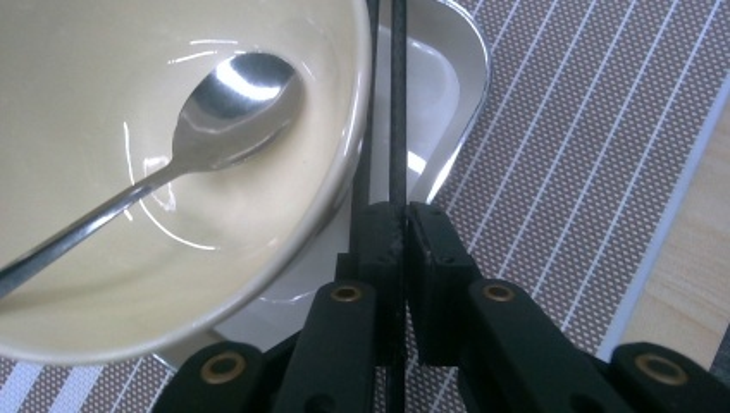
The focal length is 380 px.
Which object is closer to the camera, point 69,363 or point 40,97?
point 69,363

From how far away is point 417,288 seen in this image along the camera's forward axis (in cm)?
8.2

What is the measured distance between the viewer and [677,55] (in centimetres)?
13.6

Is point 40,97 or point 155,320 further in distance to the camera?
point 40,97

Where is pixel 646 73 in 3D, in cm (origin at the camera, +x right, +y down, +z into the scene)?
(10.4, -4.9, 13.7)

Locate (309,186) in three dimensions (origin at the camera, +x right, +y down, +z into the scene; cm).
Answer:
(-1.9, -0.7, 12.8)

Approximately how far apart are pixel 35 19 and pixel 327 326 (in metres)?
0.128

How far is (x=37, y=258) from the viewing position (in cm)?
9.0

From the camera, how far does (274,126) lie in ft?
0.401

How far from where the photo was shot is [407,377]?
4.90 inches

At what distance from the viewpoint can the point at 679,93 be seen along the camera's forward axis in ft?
0.441

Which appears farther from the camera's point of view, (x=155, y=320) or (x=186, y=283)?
(x=186, y=283)

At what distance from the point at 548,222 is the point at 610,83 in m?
0.058

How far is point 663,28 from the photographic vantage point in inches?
5.44

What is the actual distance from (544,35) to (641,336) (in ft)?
0.388

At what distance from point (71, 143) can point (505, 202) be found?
0.495 ft

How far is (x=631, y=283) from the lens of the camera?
12.8 cm
